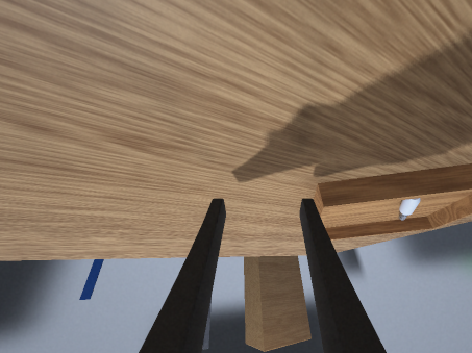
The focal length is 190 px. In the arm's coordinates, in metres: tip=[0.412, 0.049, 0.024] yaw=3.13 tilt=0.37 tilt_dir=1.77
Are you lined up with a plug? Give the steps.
Plug: pixel (407, 207)
Spot straight below the gripper: (260, 174)
Error right in the image ≈ 0.123 m
Error up in the image ≈ -0.052 m
Image right, in the arm's axes = (cos(yaw), sin(yaw)) = (cos(3.13), sin(3.13)) = (-1.000, 0.012)
Image up, in the arm's axes = (-sin(yaw), cos(yaw)) = (-0.012, -1.000)
Move = error right · image right + error up · image up = 0.123 · (-1.000, 0.012) + (-0.052) · (-0.012, -1.000) = (-0.122, 0.053) m
Goal = tip + move = (0.412, 0.049) + (-0.122, 0.053) = (0.290, 0.102) m
Length of the move = √((-0.122)² + 0.053²) = 0.133 m
Lined up (within 0.02 m)? 0.133 ≥ 0.02, so no
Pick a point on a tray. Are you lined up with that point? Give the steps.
Tray: pixel (419, 186)
Spot straight below the gripper: (260, 174)
Error right in the image ≈ 0.103 m
Error up in the image ≈ -0.011 m
Image right, in the arm's axes = (cos(yaw), sin(yaw)) = (cos(3.13), sin(3.13)) = (-1.000, 0.012)
Image up, in the arm's axes = (-sin(yaw), cos(yaw)) = (-0.012, -1.000)
Move = error right · image right + error up · image up = 0.103 · (-1.000, 0.012) + (-0.011) · (-0.012, -1.000) = (-0.103, 0.012) m
Goal = tip + move = (0.412, 0.049) + (-0.103, 0.012) = (0.309, 0.061) m
Length of the move = √((-0.103)² + 0.012²) = 0.104 m
Lined up (within 0.02 m)? 0.104 ≥ 0.02, so no
